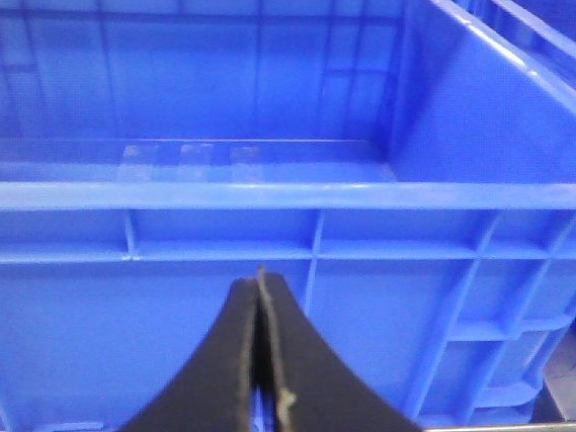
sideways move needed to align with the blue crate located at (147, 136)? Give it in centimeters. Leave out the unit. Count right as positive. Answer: -10.2
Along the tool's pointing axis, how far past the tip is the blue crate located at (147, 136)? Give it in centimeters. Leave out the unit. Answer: 37.4
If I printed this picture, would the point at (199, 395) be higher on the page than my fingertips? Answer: no
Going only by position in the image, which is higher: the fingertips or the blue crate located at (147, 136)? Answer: the blue crate located at (147, 136)
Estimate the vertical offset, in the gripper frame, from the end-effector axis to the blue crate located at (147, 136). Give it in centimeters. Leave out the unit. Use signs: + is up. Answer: -6.1
